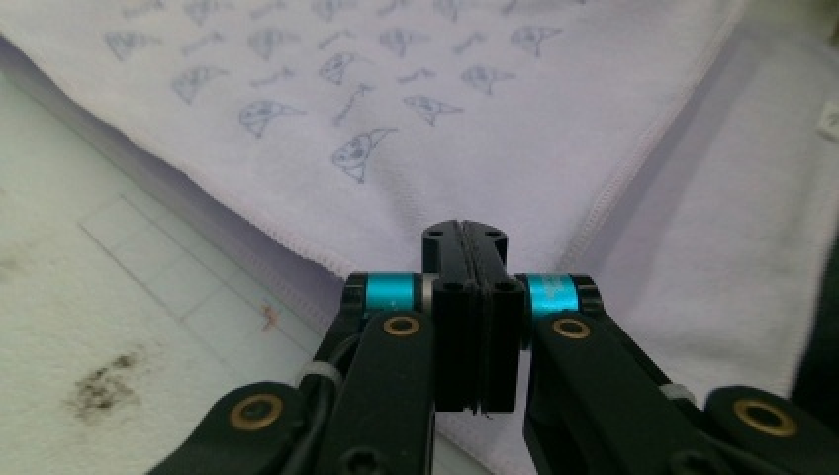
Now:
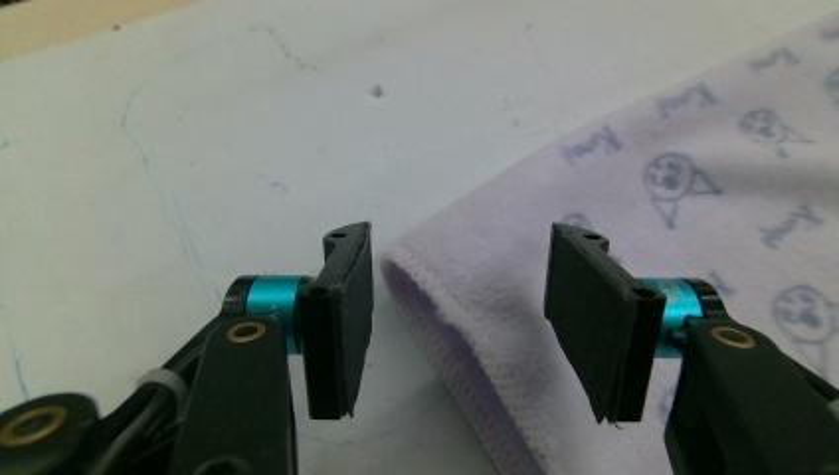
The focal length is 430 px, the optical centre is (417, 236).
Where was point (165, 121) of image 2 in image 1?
out of view
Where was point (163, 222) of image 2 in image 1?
out of view
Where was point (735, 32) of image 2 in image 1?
out of view
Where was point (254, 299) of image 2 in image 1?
on the gripper
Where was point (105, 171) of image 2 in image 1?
out of view
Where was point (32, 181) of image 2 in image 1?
out of view
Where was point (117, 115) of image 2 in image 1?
out of view
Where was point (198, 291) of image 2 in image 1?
out of view
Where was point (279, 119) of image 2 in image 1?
out of view
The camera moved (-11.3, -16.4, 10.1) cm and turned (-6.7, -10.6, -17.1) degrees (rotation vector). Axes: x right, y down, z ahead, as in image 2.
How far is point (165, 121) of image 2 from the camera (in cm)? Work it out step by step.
Same point in image 1: out of view, so can't triangulate
Depth ≈ 16.6 cm
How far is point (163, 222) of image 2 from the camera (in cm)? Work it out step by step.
Same point in image 1: out of view, so can't triangulate
Depth ≈ 14.6 cm
